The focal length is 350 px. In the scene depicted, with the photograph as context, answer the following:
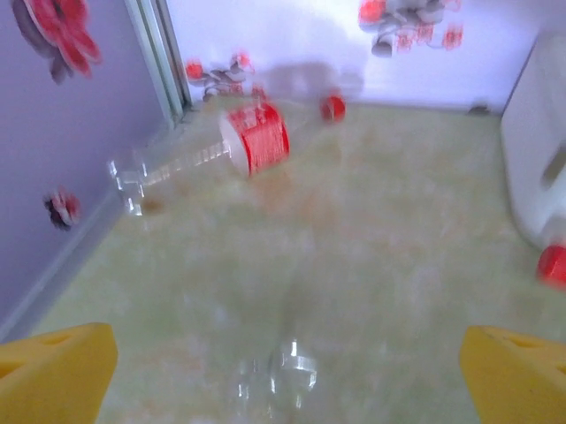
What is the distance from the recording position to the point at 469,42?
377 mm

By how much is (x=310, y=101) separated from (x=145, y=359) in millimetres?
353

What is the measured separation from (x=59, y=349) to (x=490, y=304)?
0.867ft

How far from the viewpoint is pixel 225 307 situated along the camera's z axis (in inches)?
10.08

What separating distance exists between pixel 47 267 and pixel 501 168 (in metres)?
0.460

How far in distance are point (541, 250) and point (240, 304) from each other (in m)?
0.242

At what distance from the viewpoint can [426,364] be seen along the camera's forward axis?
0.221m

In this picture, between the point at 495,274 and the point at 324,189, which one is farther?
the point at 324,189

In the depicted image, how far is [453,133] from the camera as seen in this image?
38.8 centimetres

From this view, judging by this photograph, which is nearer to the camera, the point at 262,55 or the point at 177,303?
the point at 177,303

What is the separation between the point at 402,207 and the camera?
31.6cm

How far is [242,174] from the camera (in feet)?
1.171

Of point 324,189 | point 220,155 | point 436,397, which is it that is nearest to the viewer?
point 436,397

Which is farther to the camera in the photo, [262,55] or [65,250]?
[262,55]

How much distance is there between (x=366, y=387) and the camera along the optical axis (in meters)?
0.214

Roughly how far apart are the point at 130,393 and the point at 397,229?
0.234 m

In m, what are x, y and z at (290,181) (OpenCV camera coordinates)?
(0.007, -0.030, 0.348)

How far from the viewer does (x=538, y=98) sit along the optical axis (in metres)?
0.293

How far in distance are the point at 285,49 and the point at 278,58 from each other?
0.049 ft

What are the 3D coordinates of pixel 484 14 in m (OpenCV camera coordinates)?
(0.209, -0.205, 0.357)

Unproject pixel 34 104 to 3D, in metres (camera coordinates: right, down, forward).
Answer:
(-0.222, -0.096, 0.308)

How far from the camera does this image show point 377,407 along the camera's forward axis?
0.206 meters

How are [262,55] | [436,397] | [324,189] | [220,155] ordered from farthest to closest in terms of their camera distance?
[262,55] → [220,155] → [324,189] → [436,397]
